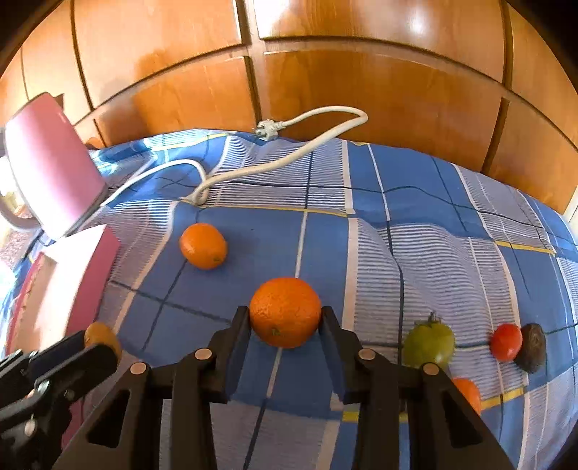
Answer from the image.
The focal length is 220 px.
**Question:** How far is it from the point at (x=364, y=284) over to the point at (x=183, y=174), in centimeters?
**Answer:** 26.6 cm

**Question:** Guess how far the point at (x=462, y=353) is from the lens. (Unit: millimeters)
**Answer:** 104 mm

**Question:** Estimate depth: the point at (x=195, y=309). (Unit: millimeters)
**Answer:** 147 mm

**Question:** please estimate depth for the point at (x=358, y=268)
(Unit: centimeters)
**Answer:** 15.3 cm

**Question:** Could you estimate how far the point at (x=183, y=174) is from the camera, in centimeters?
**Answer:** 27.2 cm

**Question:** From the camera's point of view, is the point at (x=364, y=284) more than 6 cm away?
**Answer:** Yes

